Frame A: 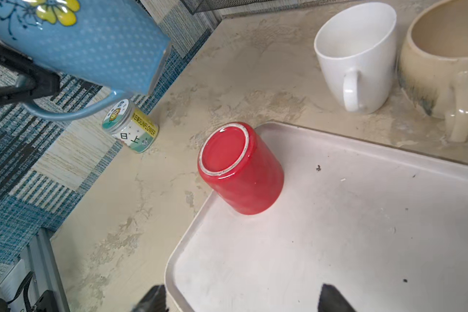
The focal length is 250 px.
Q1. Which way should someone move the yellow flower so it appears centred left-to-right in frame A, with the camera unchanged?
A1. right

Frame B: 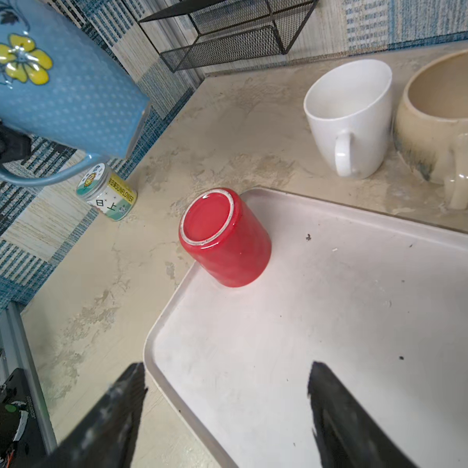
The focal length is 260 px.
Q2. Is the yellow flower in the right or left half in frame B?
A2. left

